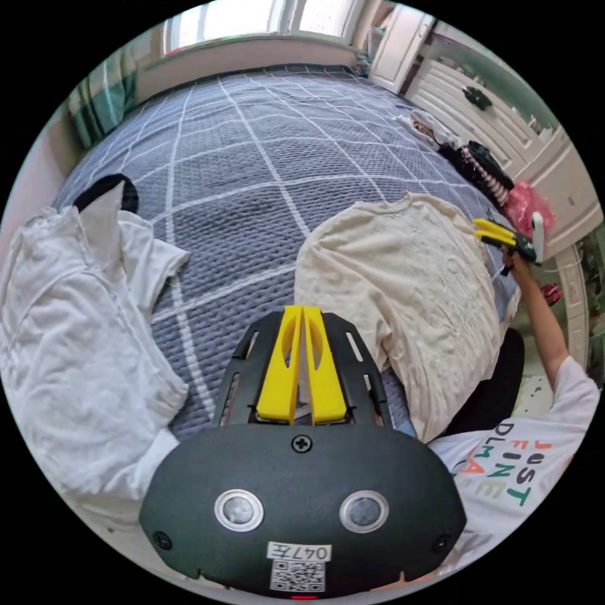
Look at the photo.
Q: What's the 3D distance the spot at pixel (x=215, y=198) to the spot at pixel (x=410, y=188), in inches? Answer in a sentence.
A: The vector from the spot at pixel (x=215, y=198) to the spot at pixel (x=410, y=188) has a length of 16.7 inches.
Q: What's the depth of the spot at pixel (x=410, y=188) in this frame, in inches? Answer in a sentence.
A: Measured from the camera, the spot at pixel (x=410, y=188) is 12.8 inches away.
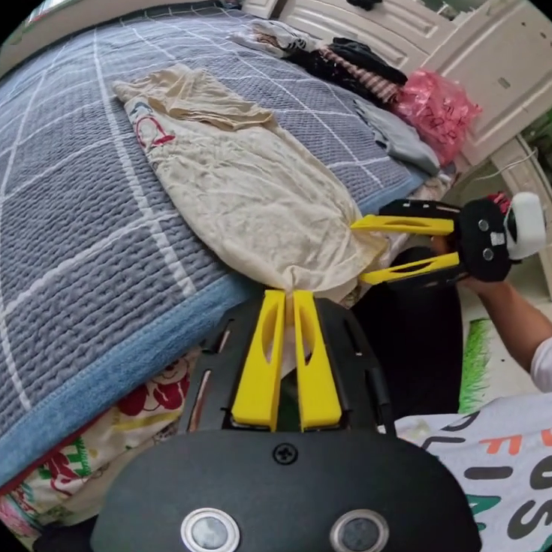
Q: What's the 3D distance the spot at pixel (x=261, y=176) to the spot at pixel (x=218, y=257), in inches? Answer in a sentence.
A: The vector from the spot at pixel (x=261, y=176) to the spot at pixel (x=218, y=257) has a length of 4.8 inches.
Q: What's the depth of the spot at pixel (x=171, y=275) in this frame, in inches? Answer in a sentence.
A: Measured from the camera, the spot at pixel (x=171, y=275) is 6.5 inches away.
